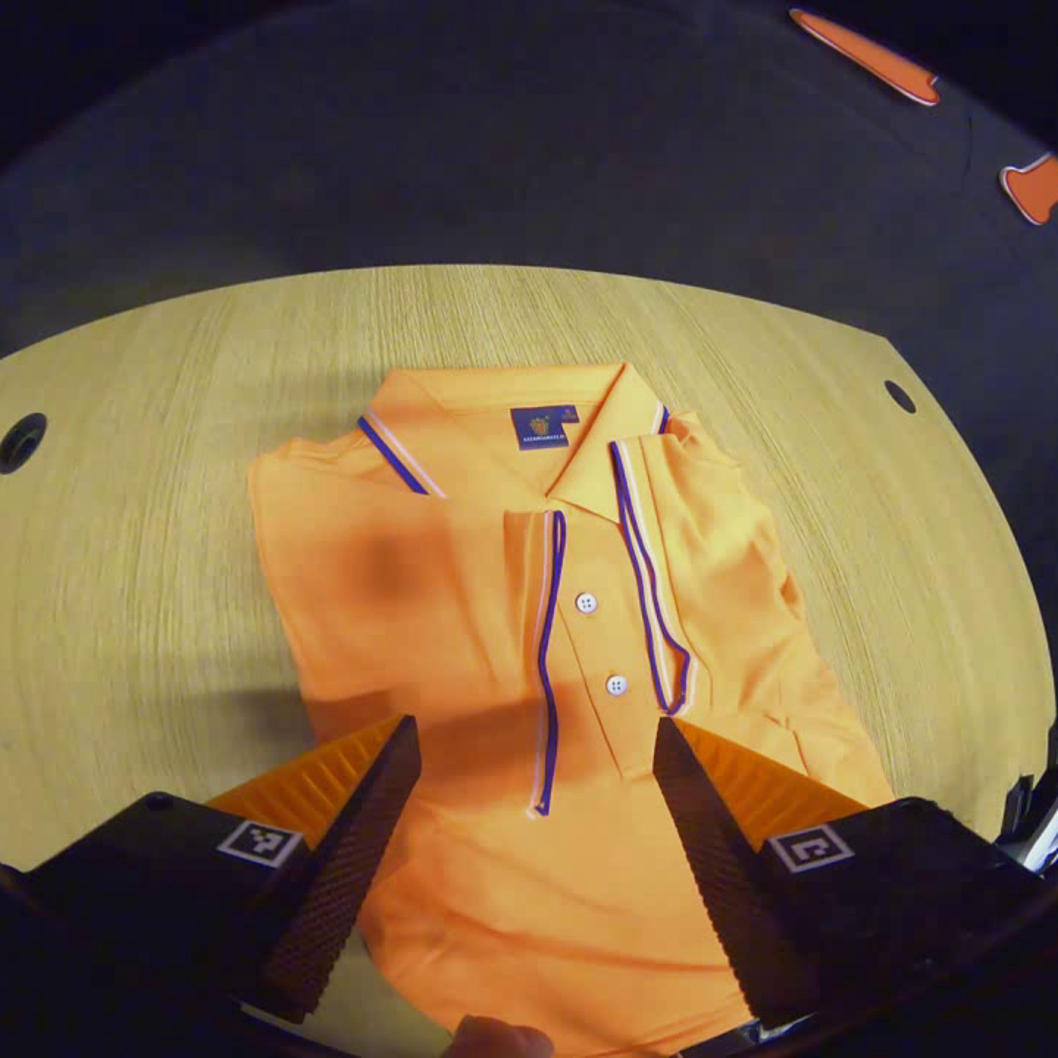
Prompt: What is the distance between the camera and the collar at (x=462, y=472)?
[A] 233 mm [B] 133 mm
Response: A

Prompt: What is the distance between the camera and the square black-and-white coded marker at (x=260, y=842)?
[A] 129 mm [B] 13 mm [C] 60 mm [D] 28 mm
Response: C

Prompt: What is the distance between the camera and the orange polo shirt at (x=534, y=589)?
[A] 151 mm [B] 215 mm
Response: B

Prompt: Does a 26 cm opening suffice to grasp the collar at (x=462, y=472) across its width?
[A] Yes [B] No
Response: A

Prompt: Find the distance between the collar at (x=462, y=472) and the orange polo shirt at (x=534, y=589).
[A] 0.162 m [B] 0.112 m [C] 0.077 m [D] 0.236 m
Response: C

